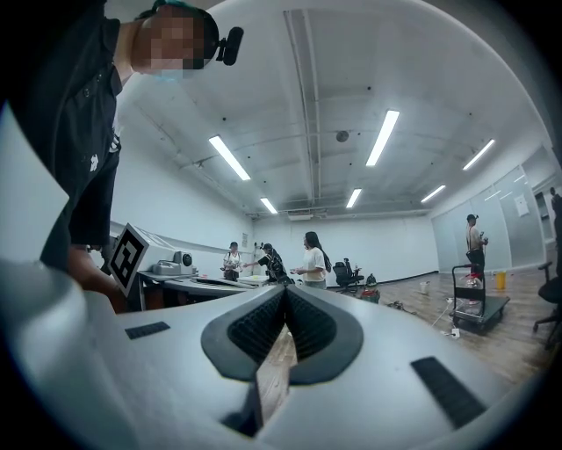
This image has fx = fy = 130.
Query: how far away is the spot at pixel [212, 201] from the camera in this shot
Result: Approx. 12.4 ft
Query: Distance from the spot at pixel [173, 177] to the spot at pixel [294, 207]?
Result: Approx. 13.5 ft
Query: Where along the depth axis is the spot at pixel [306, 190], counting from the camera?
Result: Approx. 14.4 ft
